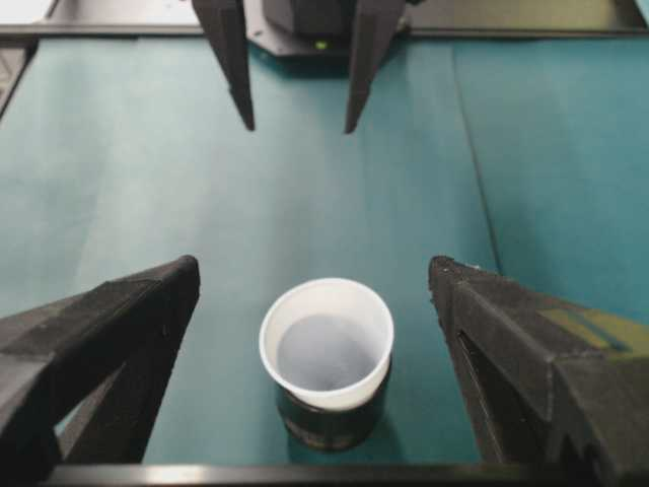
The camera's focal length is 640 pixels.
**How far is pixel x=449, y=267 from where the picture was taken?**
Approx. 114 millimeters

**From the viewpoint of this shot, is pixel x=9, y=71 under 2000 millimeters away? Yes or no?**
Yes

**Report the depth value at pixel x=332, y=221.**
Approx. 539 millimeters

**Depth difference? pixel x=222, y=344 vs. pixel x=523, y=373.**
Approx. 385 millimeters

